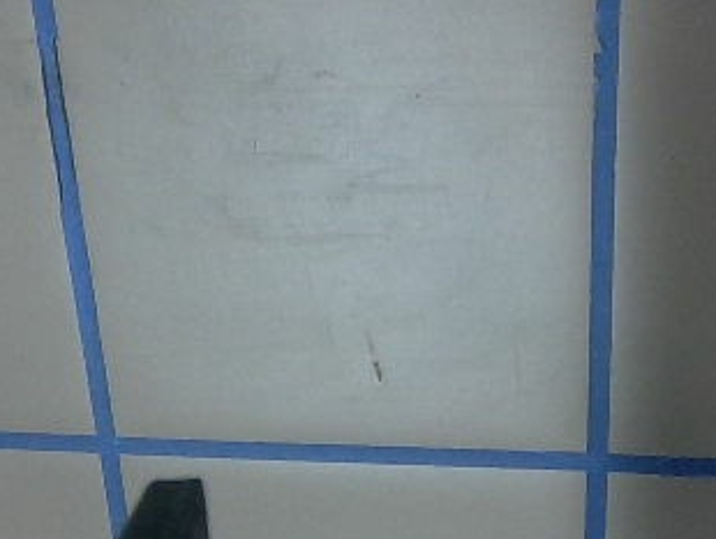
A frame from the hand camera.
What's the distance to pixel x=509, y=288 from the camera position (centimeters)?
Close to 47.8 centimeters.

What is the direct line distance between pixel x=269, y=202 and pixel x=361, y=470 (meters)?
It's about 0.141 meters.

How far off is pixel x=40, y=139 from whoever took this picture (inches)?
19.5 inches or so.

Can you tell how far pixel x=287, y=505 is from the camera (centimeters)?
Looks like 54.5 centimeters.

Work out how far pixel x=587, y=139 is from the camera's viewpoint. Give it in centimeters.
The camera is 44.5 centimeters from pixel x=587, y=139.

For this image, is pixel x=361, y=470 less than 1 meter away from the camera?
yes

